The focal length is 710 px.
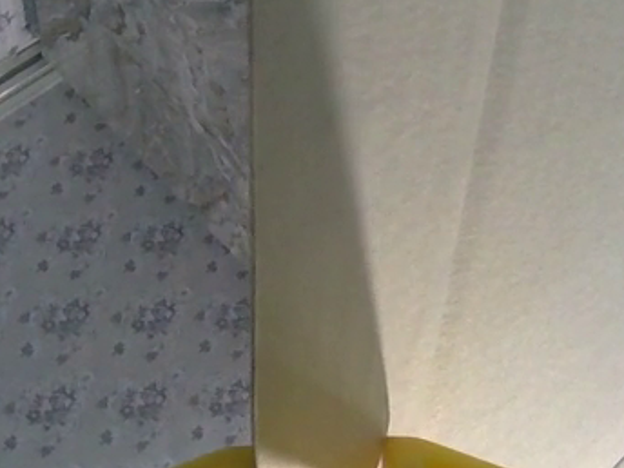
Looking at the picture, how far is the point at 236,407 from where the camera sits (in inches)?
28.70

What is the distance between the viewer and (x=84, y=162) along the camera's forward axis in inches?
30.59

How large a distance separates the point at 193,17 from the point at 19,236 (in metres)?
0.37

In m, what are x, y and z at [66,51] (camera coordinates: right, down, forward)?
(-0.242, -0.180, 0.691)

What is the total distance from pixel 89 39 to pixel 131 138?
120 millimetres

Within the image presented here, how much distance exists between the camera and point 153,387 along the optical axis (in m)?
0.72

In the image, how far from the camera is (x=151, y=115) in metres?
0.64

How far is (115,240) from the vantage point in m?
0.76

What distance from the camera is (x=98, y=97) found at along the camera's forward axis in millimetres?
710

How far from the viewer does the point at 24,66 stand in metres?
0.77

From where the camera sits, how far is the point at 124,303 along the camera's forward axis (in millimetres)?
737

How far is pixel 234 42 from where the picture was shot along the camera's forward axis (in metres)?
0.46

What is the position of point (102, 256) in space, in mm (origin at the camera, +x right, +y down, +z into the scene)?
(-220, 23, 748)

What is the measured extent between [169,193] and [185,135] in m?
0.18

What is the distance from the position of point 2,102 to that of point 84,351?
11.29 inches

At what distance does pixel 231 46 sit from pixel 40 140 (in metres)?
0.39

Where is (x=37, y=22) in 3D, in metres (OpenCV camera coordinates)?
(-0.286, -0.220, 0.728)
